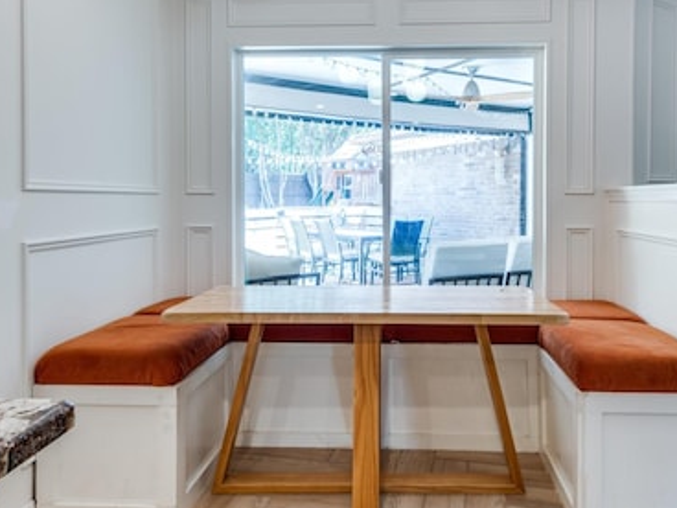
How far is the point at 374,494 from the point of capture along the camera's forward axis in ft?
6.71

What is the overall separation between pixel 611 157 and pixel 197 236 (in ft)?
7.41

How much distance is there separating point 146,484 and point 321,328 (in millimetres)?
949

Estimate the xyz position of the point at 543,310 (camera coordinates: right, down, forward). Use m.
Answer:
(0.71, 0.19, 1.92)

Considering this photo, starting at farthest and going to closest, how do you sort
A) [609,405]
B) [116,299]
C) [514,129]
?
[514,129], [116,299], [609,405]

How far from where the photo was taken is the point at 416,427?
9.00 feet

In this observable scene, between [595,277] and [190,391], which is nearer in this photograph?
[190,391]

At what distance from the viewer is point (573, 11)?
279 centimetres

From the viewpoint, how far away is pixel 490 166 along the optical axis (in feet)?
10.1

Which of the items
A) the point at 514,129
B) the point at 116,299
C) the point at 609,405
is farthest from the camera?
the point at 514,129

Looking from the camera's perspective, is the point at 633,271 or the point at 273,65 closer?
the point at 633,271

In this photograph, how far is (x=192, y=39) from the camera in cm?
297

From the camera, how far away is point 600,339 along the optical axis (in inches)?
82.7

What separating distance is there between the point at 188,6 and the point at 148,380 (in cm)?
201

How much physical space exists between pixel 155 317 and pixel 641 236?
2239mm

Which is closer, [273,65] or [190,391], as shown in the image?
[190,391]

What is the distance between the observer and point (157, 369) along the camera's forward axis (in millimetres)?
2031

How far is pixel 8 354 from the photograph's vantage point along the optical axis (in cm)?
194

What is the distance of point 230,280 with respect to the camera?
3111 millimetres

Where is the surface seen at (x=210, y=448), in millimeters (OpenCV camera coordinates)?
(-547, 828, 2513)

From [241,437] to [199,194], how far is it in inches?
50.1

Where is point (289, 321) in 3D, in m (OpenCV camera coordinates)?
(-0.16, 0.22, 1.94)

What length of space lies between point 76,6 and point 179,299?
1.50 meters
